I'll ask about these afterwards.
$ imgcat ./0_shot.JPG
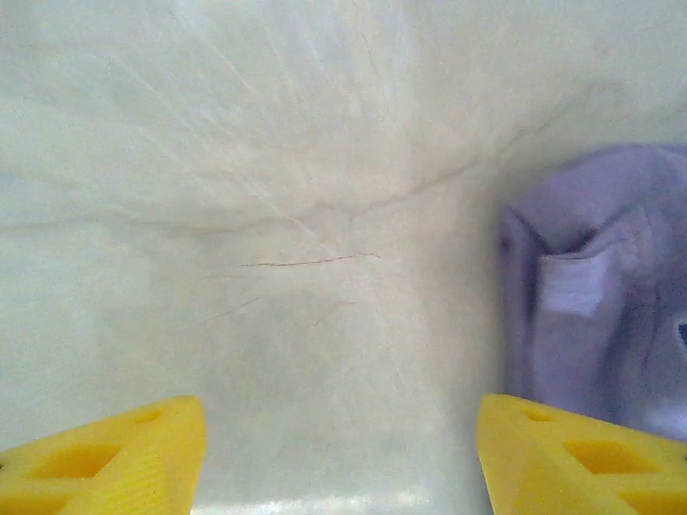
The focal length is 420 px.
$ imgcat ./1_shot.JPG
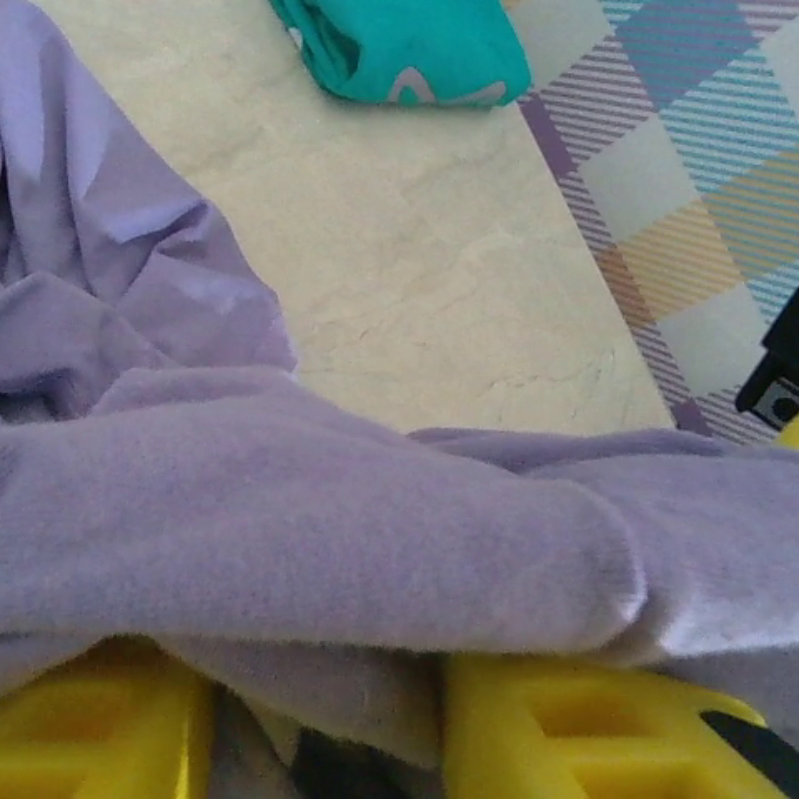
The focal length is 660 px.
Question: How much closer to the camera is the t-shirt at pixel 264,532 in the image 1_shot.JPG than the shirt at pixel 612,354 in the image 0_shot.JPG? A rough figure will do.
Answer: 4 in

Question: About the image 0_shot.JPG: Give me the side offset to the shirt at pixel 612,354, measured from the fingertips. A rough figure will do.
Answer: right 4 in

